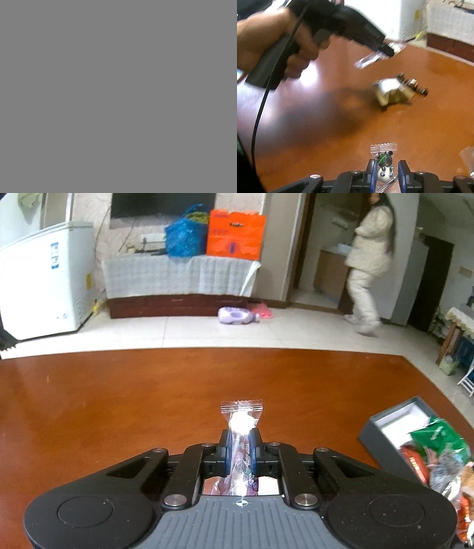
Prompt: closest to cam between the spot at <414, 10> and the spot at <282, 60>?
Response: The spot at <282, 60> sits closer.

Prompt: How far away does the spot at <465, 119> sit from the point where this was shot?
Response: The camera is 25.8cm from the spot at <465, 119>.

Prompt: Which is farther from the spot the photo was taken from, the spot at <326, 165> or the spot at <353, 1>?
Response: The spot at <353, 1> is farther.

